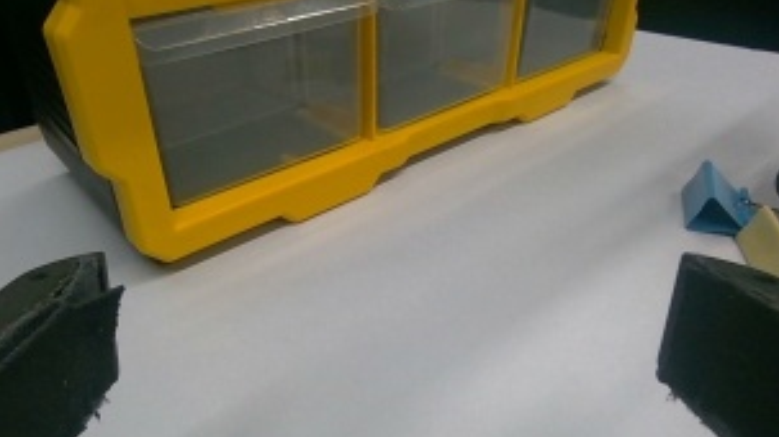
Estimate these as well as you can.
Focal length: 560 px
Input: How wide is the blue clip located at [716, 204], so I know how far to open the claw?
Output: It measures about 3.3 cm.
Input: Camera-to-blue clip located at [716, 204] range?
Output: Maybe 26.2 cm.
